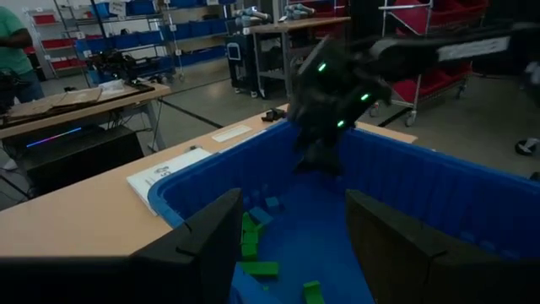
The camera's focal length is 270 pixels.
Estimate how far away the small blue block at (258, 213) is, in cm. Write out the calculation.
True size ≈ 5.2 cm
Endpoints: (252, 208), (268, 222)
Size in pixels = √((268 − 252)² + (222 − 208)²) = 21 px
Depth = focal length × true size ÷ size in pixels = 270 × 5.2 ÷ 21 = 66.9 cm
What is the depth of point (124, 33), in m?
5.266
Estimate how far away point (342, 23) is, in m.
3.834
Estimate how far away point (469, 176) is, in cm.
46.0
